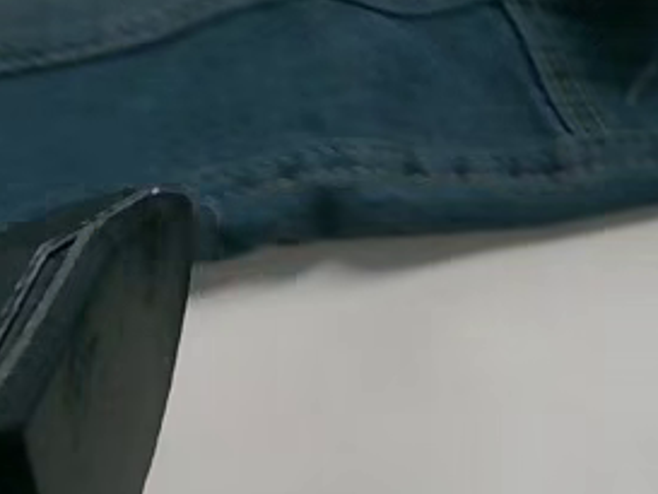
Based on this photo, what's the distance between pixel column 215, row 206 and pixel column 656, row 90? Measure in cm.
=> about 10.7 centimeters
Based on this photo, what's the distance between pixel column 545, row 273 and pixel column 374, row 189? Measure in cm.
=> about 4.2 centimeters
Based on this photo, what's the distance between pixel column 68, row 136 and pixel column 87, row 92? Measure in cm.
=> about 1.3 centimeters
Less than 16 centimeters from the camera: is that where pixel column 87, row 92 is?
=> nope
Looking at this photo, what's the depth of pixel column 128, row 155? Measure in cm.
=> about 22.3 centimeters
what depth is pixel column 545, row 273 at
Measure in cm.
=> about 20.8 centimeters
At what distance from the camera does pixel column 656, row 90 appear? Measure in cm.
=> about 22.1 centimeters
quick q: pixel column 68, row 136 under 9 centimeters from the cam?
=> nope
